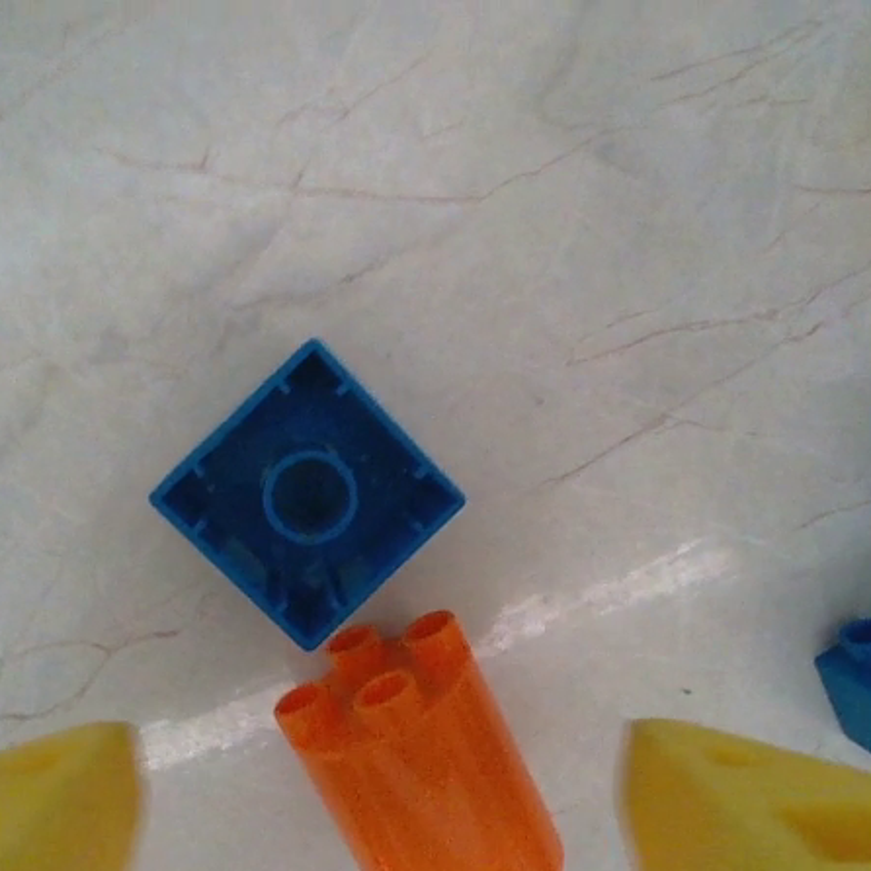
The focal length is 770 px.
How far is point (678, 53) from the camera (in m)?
0.127
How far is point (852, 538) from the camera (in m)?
0.145
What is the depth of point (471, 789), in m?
0.117
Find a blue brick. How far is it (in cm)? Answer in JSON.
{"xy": [309, 497], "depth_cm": 11.8}
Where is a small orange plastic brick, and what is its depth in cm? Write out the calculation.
Position in the image: (405, 743)
Edge pixels: (336, 821), (511, 738)
Apparent size = sqrt((511 - 336)^2 + (821 - 738)^2) = 194 px
Physical size ≈ 3.0 cm
Depth = focal length * physical size / apparent size = 770 * 3.0 / 194 = 11.9 cm
